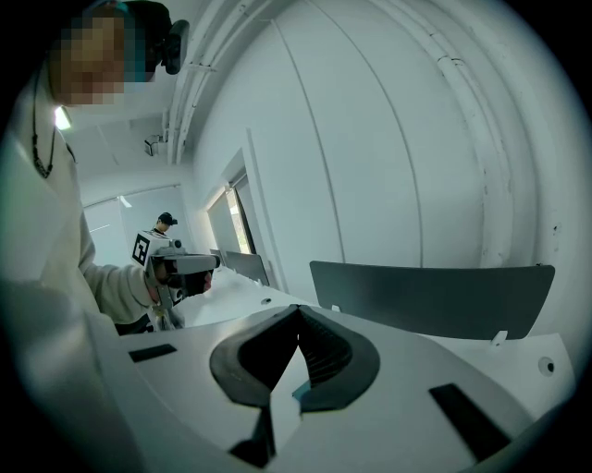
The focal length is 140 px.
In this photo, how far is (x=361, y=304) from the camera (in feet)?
1.476

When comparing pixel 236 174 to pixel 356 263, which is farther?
pixel 236 174

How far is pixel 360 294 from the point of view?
44.2 centimetres

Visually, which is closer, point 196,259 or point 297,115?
point 196,259

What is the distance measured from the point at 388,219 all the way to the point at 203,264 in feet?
1.731

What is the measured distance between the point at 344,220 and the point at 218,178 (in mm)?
1350

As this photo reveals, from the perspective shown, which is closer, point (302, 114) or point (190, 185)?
point (302, 114)

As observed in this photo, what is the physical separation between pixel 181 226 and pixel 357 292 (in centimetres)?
292.5

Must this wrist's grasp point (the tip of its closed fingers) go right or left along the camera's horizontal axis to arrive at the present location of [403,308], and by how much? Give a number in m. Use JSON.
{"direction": "right", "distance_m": 0.325}

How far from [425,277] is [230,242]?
79.79 inches

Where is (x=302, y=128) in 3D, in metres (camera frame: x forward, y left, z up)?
(0.535, -0.013, 0.477)

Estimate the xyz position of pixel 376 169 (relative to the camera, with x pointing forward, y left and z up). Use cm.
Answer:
(40.8, -25.5, 22.1)

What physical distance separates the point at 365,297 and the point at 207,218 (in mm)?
2881

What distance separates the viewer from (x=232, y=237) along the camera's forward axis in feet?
5.741

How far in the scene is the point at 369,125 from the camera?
372mm

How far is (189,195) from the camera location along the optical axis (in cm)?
218.3

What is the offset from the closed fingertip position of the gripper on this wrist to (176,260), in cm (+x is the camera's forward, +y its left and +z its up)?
(10.0, 22.0, 0.9)

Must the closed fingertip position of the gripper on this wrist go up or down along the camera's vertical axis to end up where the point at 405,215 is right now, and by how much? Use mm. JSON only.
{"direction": "up", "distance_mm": 118}

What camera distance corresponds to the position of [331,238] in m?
0.599

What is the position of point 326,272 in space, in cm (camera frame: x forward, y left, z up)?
(51.2, -10.1, -13.5)

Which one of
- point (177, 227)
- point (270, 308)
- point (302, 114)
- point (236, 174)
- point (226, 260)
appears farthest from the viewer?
point (177, 227)

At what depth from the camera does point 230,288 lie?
1.025 meters

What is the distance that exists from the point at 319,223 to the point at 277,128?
0.539m

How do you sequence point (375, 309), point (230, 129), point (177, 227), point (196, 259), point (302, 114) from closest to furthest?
point (196, 259) < point (375, 309) < point (302, 114) < point (230, 129) < point (177, 227)

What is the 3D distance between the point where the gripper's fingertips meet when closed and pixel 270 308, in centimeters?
69.9

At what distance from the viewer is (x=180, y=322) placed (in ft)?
2.025

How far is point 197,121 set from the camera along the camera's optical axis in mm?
1495
